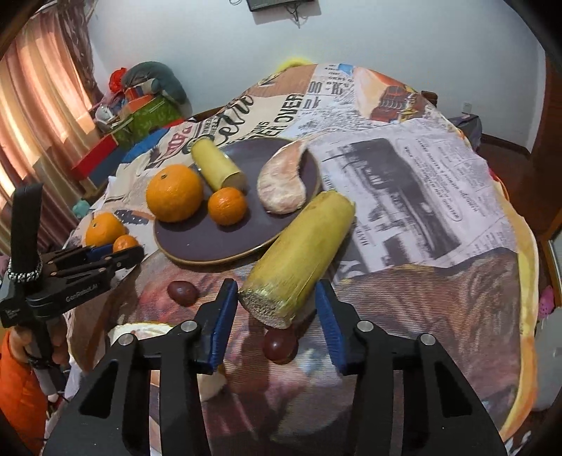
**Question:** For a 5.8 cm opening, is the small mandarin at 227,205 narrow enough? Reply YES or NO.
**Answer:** YES

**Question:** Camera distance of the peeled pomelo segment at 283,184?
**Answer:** Somewhere near 194 mm.

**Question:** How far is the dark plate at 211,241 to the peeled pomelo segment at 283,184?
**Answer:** ~87 mm

